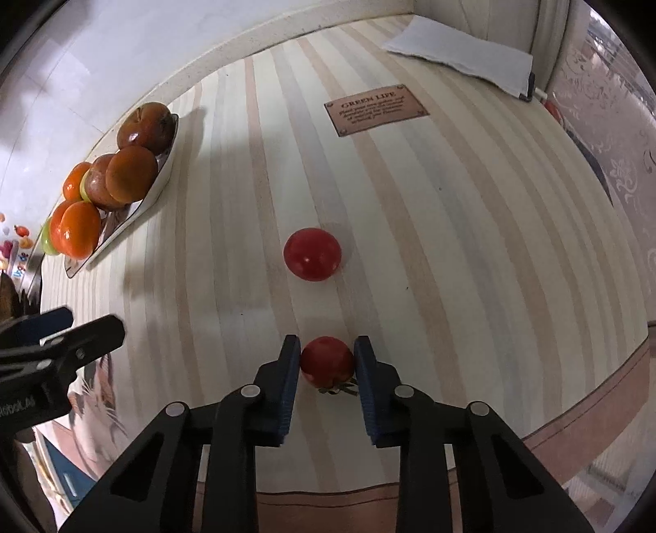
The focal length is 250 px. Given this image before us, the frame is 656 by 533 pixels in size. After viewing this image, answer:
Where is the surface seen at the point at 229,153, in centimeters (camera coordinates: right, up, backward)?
(-8.5, 11.0, -19.1)

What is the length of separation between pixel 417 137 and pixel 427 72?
9.9 centimetres

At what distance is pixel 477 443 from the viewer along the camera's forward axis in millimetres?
50

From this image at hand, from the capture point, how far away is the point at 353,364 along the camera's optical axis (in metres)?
0.117

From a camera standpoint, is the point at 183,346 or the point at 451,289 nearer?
the point at 451,289

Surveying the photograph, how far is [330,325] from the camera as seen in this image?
0.136 m

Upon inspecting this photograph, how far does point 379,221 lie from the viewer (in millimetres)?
142

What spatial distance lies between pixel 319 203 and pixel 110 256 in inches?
10.19

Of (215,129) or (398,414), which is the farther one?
(215,129)

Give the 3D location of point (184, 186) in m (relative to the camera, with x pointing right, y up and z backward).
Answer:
(-0.132, 0.085, -0.198)

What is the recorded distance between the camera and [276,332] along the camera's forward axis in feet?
0.469

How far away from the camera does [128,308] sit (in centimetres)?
18.6

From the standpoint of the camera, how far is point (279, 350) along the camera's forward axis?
14.0cm

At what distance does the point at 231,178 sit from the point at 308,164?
0.066 meters

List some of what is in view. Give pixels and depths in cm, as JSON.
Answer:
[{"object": "green calyx", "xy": [346, 390], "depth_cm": 12.4}]

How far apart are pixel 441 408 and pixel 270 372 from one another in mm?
65

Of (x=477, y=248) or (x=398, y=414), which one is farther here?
(x=477, y=248)

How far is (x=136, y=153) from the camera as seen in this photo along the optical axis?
0.152m
